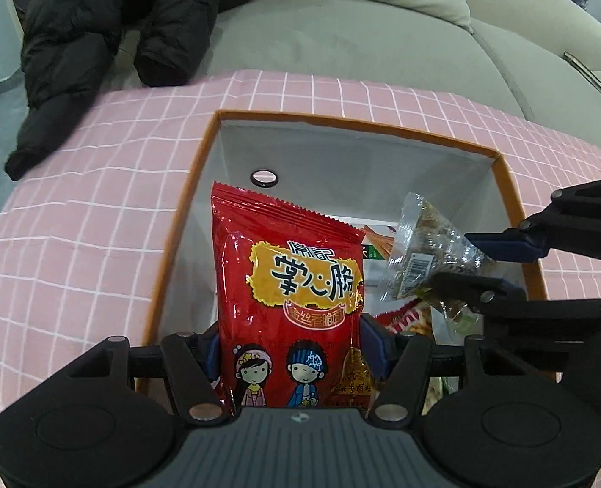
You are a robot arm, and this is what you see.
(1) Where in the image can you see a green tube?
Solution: Not in view
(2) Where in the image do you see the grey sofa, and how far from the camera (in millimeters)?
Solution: column 340, row 43, 474 mm
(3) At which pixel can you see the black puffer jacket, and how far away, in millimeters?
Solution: column 99, row 30, 328 mm
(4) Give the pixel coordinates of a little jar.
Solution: No little jar visible
